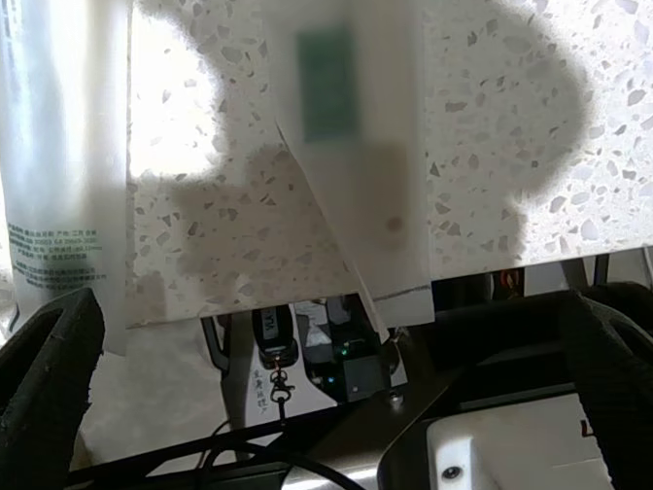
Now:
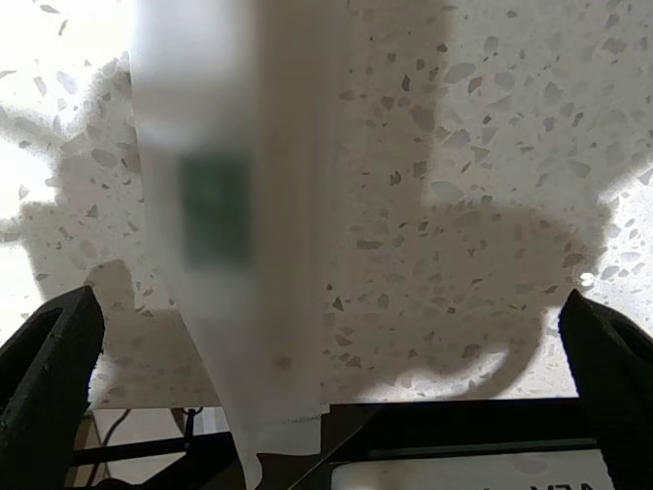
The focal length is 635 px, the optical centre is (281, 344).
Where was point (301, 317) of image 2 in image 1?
[406, 177]
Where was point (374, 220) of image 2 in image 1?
[458, 81]
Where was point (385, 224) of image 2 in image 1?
[467, 84]
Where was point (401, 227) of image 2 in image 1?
[482, 86]
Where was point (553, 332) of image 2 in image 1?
[629, 176]
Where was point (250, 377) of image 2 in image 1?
[366, 245]
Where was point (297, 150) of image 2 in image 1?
[391, 16]
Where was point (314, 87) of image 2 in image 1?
out of view
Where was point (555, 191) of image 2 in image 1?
[610, 31]
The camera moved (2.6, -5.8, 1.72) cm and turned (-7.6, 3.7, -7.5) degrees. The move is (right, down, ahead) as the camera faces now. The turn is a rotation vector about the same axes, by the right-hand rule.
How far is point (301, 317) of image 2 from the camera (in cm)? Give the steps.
Match in image 1: (406, 177)
Lens distortion: small
Corrected for the turn = (406, 177) rotated by (7.6, -3.7, 7.5) degrees = (395, 102)
Parallax in y = 102 - 317 = -215 px
Pixels from centre = 102 - 344 = -242 px
Depth = (focal length * move down - pixels from centre * move ahead) / parallax = (635 * (-5.8) - (-242) * 1.72) / (-215) = (-3683 - (-416.24)) / (-215) = -3266.76 / (-215) = 15.2 cm
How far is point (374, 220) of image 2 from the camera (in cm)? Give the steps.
Match in image 1: (458, 81)
Lens distortion: small
Corrected for the turn = (458, 81) rotated by (7.6, -3.7, 7.5) degrees = (464, 7)
Parallax in y = 7 - 220 = -213 px
Pixels from centre = 7 - 344 = -337 px
Depth = (focal length * move down - pixels from centre * move ahead) / parallax = (635 * (-5.8) - (-337) * 1.72) / (-213) = (-3683 - (-579.64)) / (-213) = -3103.36 / (-213) = 14.6 cm
